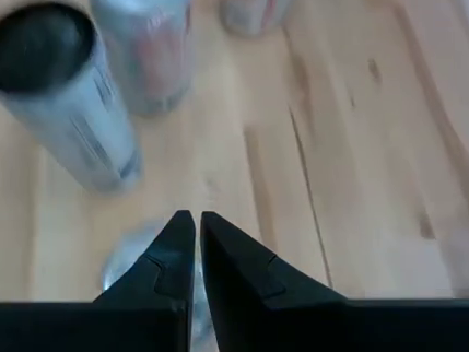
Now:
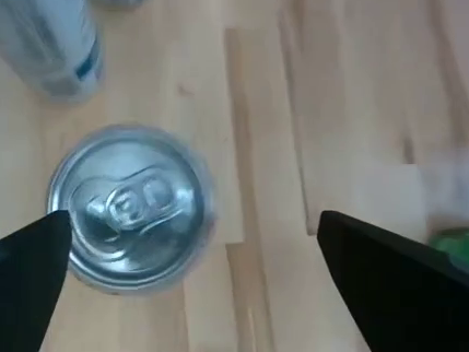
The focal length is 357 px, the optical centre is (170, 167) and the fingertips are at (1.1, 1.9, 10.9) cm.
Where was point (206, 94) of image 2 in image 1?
[230, 184]
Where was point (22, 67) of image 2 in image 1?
[78, 173]
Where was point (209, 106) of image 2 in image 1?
[234, 194]
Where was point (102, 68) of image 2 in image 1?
[140, 167]
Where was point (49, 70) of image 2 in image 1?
[99, 174]
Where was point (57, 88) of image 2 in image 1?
[104, 186]
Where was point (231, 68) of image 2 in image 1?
[251, 160]
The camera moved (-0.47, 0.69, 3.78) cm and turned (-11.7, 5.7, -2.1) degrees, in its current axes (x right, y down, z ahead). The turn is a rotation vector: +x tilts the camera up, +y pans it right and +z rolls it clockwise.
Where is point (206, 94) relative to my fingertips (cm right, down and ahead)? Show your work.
Match in image 1: (230, 184)
Lens distortion: small
With the camera's turn undone = (230, 184) rotated by (11.7, -5.7, 2.1) degrees = (195, 112)
Disparity in y = 112 − 94 = 18 px
Pixels from centre = 112 − 167 = -55 px
Depth = (focal length × move down − pixels from centre × move ahead) ÷ disparity = (357 × 0.69 − (-55) × 3.78) ÷ 18 = (246.33 − (-207.9)) ÷ 18 = 454.23 ÷ 18 = 25.2 cm
Right of the camera = (x − centre x) × depth ÷ focal length = (206 − 170) × 25.2 ÷ 357 = 2.5 cm
Down from the camera = (y − centre y) × depth ÷ focal length = (94 − 167) × 25.2 ÷ 357 = -5.2 cm
Offset = (right, down, depth) − fingertips = (2.5, -5.2, 25.2) − (1.1, 1.9, 10.9) = (1.4, -7.1, 14.3) cm
Between the fingers? no
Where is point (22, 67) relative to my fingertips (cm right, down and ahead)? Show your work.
Match in image 1: (78, 173)
Lens distortion: small
With the camera's turn undone = (78, 173) rotated by (11.7, -5.7, 2.1) degrees = (38, 94)
Disparity in y = 94 − 67 = 27 px
Pixels from centre = 94 − 167 = -73 px
Depth = (focal length × move down − pixels from centre × move ahead) ÷ disparity = (357 × 0.69 − (-73) × 3.78) ÷ 27 = (246.33 − (-275.94)) ÷ 27 = 522.27 ÷ 27 = 19.3 cm
Right of the camera = (x − centre x) × depth ÷ focal length = (22 − 170) × 19.3 ÷ 357 = -8.0 cm
Down from the camera = (y − centre y) × depth ÷ focal length = (67 − 167) × 19.3 ÷ 357 = -5.4 cm
Offset = (right, down, depth) − fingertips = (-8.0, -5.4, 19.3) − (1.1, 1.9, 10.9) = (-9.1, -7.3, 8.4) cm
Between the fingers? no
